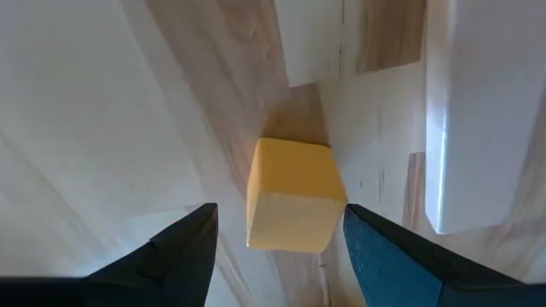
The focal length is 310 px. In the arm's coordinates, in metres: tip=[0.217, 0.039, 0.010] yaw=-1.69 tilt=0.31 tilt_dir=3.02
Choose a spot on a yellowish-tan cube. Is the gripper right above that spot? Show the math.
Yellowish-tan cube: at (294, 196)
Going straight down, the gripper lands at: (286, 219)
Offset right in the picture ≈ 0.002 m
Offset up in the picture ≈ 0.014 m
Picture right, in the arm's axes = (cos(yaw), sin(yaw)) = (cos(-1.69), sin(-1.69)) = (-0.119, -0.993)
Picture up, in the arm's axes = (-sin(yaw), cos(yaw)) = (0.993, -0.119)
Move = offset right × picture right + offset up × picture up = 0.002 × (-0.119, -0.993) + 0.014 × (0.993, -0.119) = (0.014, -0.004) m
Target = tip + move = (0.217, 0.039) + (0.014, -0.004) = (0.231, 0.035) m
Length of the move = √(0.014² + (-0.004)²) = 0.015 m
Lined up (within 0.02 m)? 0.015 < 0.02, so yes
